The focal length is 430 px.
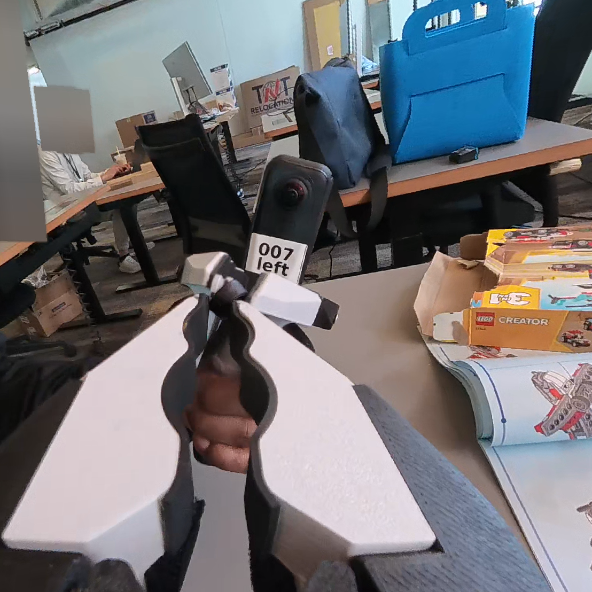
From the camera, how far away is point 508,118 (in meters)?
1.127

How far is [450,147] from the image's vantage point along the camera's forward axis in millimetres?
1170

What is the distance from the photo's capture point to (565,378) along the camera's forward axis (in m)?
0.327

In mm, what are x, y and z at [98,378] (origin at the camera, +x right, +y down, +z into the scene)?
(-45, 19, 89)

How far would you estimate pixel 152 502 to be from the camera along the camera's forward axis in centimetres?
6.3

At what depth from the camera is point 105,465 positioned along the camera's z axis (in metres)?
0.068

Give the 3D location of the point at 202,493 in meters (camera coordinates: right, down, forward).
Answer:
(-0.081, 0.170, 0.340)

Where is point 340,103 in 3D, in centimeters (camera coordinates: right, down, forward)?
(8.4, -42.9, 107.7)

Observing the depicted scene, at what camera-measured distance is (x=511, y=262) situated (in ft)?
1.687

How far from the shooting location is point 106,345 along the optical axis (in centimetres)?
226.3

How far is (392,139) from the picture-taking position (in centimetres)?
120.6

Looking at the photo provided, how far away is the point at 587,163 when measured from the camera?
3.318 meters
